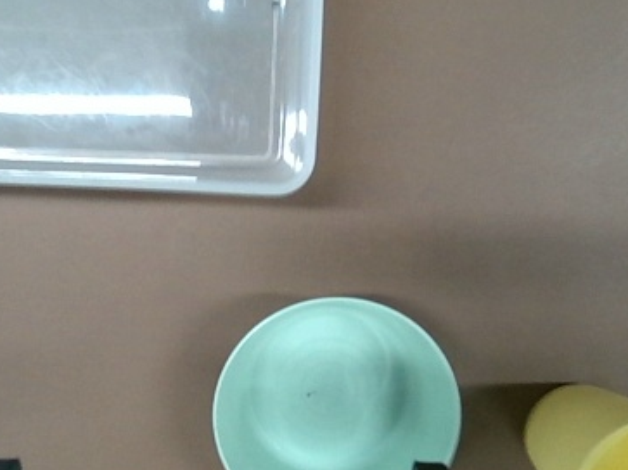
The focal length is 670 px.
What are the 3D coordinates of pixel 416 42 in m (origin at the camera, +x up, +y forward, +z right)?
(0.100, 0.355, 0.052)

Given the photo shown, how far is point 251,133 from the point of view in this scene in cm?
35.3

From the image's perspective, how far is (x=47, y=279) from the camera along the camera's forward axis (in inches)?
13.78

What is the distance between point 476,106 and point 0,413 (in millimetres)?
306

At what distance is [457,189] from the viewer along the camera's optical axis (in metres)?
0.363

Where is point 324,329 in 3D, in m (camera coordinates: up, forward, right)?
(-0.051, 0.363, 0.005)

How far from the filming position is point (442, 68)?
0.357 m

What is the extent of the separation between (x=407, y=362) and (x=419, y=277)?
4.6 cm

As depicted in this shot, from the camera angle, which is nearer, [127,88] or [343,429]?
[127,88]

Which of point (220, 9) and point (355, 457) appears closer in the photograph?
point (220, 9)

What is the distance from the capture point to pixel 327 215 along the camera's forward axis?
35.9 cm

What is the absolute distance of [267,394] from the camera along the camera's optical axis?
364mm

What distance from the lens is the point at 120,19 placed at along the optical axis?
1.124ft

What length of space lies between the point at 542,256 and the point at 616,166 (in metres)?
0.061

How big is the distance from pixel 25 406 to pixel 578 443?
283 mm

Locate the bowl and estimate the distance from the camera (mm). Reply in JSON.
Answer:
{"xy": [338, 417], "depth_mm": 368}

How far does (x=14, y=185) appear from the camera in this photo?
13.56 inches

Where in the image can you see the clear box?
(12, 0)

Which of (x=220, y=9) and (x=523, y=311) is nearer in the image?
(x=220, y=9)
